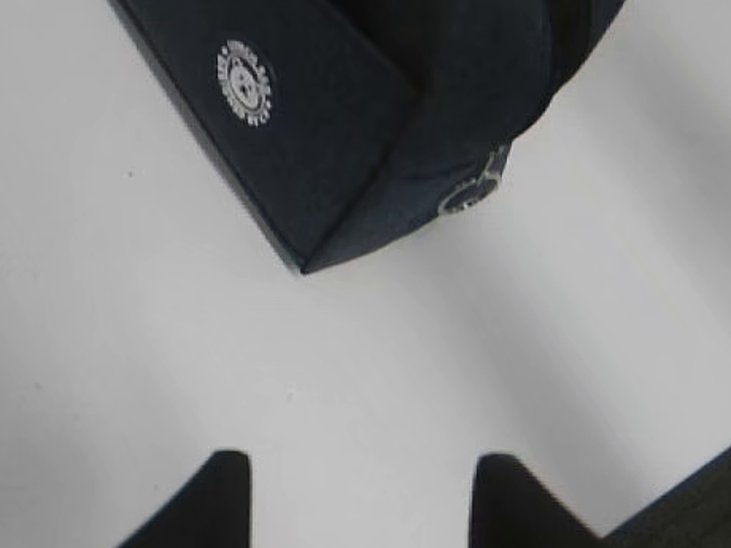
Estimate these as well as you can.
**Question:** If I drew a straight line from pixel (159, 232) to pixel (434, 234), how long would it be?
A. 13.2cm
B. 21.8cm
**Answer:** A

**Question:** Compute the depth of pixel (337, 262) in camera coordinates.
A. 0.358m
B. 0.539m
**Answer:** A

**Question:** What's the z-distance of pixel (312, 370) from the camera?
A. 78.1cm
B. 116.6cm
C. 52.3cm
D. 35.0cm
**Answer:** D

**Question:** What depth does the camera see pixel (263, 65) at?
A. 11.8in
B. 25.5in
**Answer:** A

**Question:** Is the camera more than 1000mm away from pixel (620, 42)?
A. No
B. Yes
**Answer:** A

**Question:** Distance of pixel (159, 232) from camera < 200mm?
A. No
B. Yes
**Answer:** A

